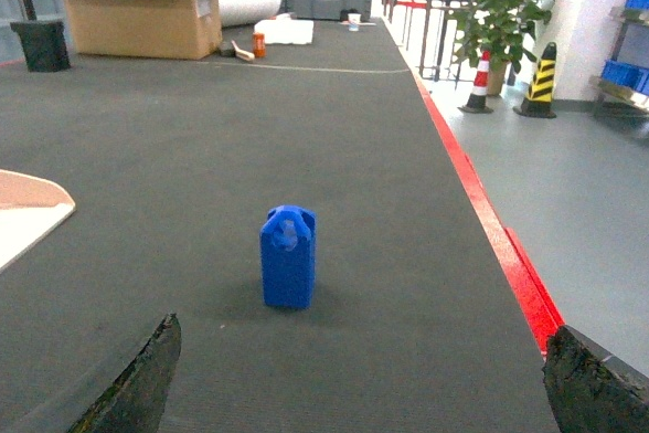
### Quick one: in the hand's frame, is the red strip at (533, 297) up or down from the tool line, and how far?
8.9 inches down

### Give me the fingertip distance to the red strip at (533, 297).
approx 16.1 inches

